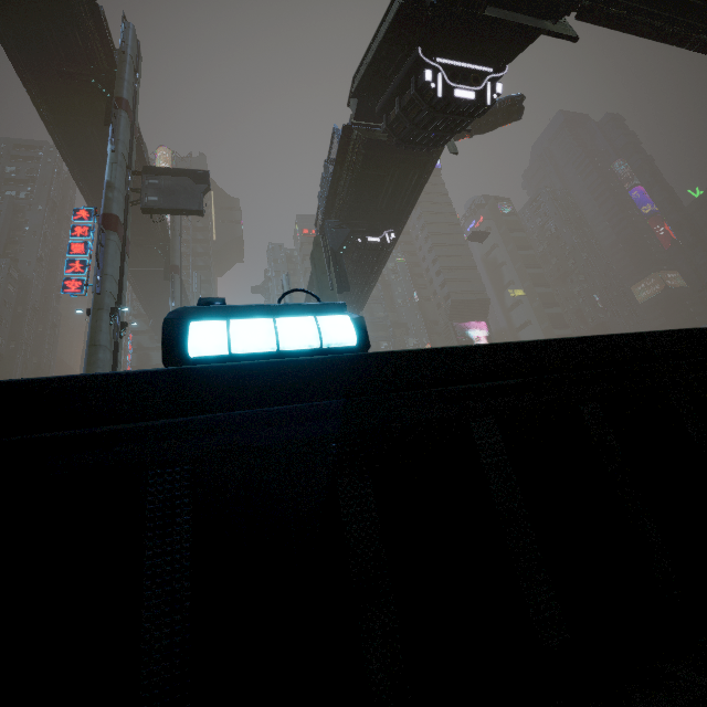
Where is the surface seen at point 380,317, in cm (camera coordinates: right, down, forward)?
(509, -675, 6644)

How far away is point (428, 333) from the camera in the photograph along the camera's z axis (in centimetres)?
7250

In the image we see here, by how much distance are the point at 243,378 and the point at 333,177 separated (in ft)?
67.1

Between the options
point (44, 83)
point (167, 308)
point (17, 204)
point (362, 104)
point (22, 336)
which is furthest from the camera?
point (17, 204)

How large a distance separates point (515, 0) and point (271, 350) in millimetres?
14837

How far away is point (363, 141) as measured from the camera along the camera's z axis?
17.6 m

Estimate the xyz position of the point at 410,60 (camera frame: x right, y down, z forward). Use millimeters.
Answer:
(2051, -10572, 12742)

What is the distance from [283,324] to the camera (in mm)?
2365

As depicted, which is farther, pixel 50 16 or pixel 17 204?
pixel 17 204

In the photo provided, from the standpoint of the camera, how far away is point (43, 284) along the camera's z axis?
63.0 meters

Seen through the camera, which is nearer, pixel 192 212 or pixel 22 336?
pixel 192 212

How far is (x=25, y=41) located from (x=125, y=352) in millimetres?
44695

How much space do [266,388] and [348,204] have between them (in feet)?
68.5

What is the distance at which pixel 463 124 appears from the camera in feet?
47.2

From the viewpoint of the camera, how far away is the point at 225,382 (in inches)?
84.0

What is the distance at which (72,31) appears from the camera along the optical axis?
68.0 feet

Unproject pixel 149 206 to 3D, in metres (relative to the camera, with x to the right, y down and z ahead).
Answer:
(-11.40, -8.25, 19.77)

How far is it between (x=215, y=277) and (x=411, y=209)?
206ft

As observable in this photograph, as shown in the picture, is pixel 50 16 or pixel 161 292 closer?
pixel 50 16

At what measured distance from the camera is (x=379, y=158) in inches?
728

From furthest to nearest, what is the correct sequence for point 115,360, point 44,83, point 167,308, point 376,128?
point 167,308 → point 44,83 → point 376,128 → point 115,360

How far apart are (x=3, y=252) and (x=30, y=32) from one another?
2124 inches

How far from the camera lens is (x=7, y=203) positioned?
60.1 meters
